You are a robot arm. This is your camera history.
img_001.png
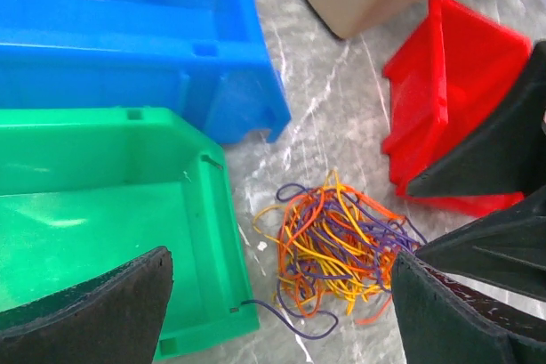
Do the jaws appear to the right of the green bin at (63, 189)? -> yes
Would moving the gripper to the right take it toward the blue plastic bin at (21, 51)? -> no
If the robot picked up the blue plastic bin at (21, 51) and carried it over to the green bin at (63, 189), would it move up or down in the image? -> down
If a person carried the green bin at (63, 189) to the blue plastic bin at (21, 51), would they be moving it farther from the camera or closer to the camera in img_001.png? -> closer
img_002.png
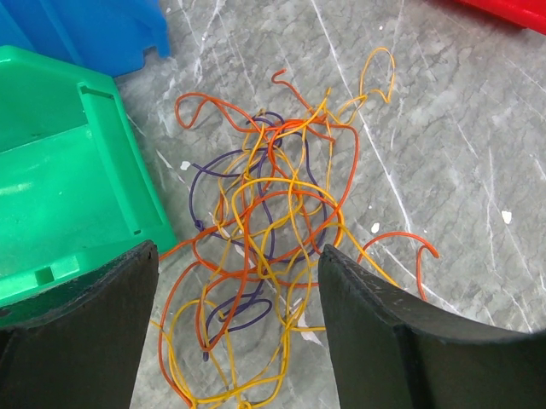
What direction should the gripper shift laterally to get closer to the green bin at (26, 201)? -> left
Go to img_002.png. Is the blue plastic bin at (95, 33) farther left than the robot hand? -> yes
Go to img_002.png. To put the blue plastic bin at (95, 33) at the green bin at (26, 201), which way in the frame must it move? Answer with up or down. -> down
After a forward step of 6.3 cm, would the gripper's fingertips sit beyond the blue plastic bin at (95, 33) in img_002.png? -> no
